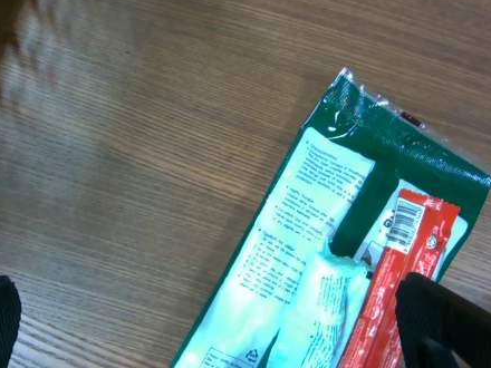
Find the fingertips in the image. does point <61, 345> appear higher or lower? Lower.
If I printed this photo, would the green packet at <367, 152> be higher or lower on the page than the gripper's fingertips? Higher.
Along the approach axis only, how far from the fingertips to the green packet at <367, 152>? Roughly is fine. 155 mm.
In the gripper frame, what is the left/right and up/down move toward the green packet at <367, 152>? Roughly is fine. 107 mm to the right / 25 mm down.
